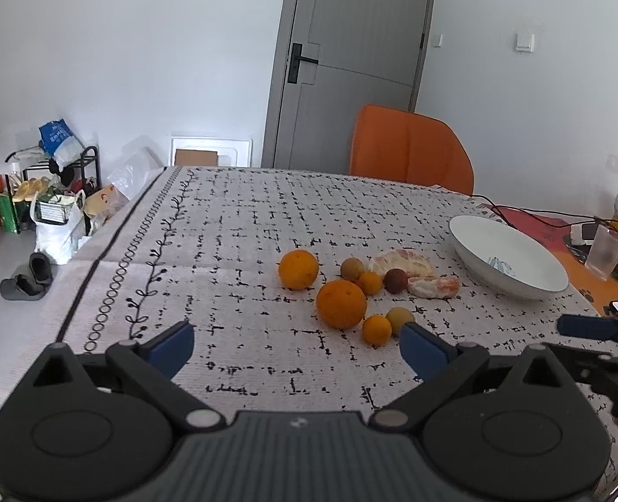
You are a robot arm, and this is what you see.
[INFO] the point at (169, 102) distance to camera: 1.52 m
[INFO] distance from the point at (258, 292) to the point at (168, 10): 1.77 m
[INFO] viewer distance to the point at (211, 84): 1.52 m
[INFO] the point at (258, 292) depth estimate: 0.29 m
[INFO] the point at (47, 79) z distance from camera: 1.21 m
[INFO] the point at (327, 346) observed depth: 0.25 m
